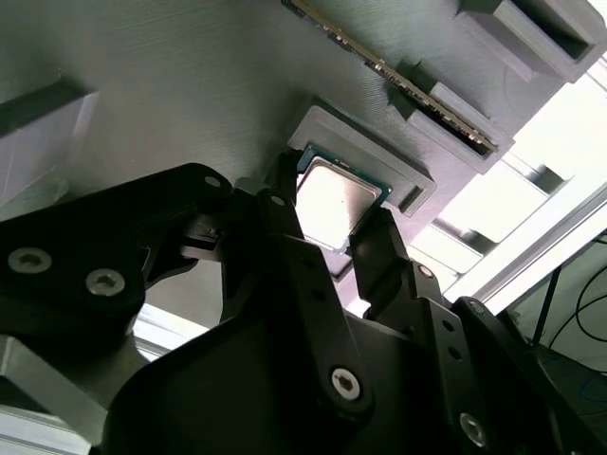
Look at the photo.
**distance camera the spot at pixel (514, 193)
Report lengths in centimetres. Tell me briefly.**
Looks like 16.7cm.

**distance camera the spot at pixel (452, 66)
Report lengths in centimetres. Tell me briefly.**
Looks like 13.1cm.

**distance camera the spot at pixel (348, 235)
Report lengths in centimetres. Tell me briefly.**
Looks like 15.6cm.

**distance camera the long memory stick located at (398, 80)
Report lengths in centimetres. Tell me briefly.**
Looks like 11.0cm.

